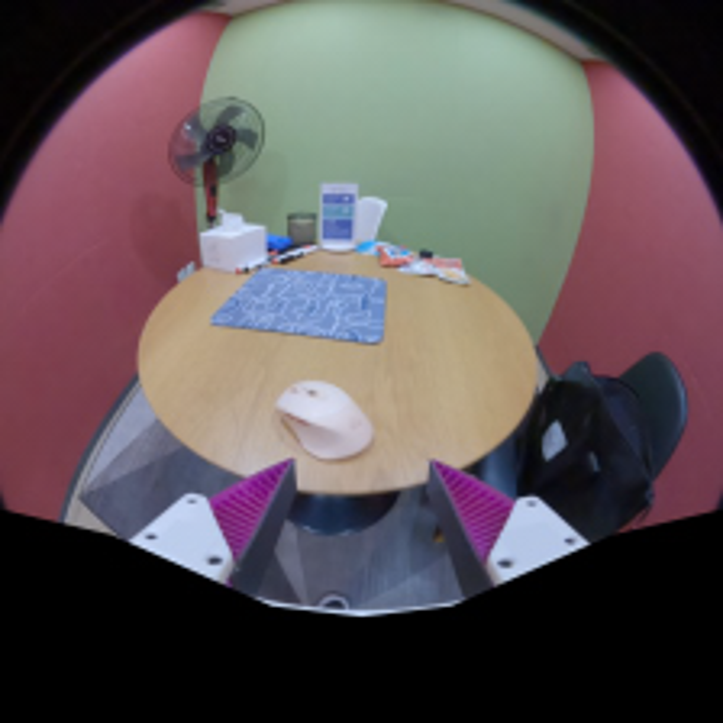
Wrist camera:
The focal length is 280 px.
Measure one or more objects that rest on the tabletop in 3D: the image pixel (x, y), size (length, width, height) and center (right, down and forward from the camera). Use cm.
beige computer mouse: [324, 421]; [9.7, 5.8, 4.4]; [-4.0, 6.3, 28.5] cm

